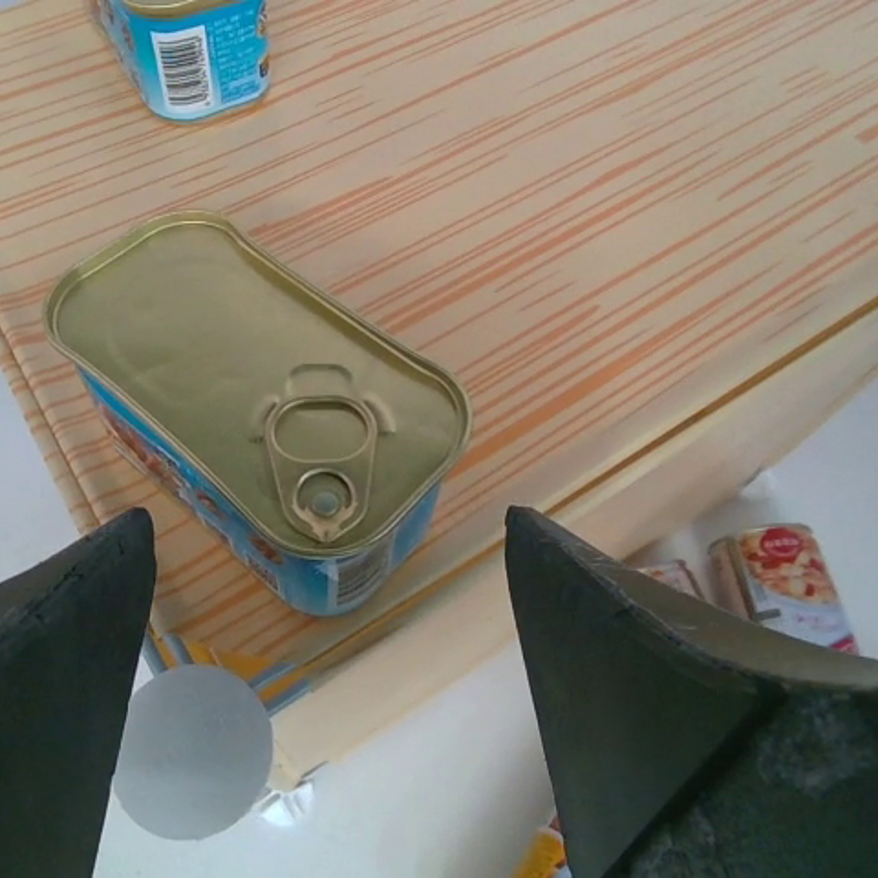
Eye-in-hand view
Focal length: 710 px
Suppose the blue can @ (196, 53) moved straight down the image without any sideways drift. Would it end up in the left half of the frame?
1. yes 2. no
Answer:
1
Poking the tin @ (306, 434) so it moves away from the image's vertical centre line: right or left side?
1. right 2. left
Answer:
1
